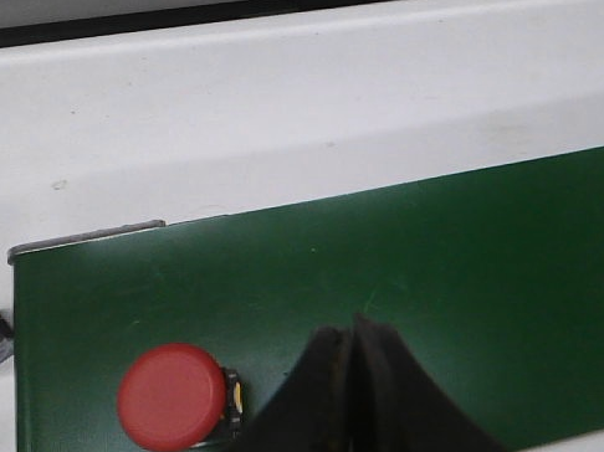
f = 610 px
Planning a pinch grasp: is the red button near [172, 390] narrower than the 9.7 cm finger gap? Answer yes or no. yes
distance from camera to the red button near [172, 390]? 9.3 in
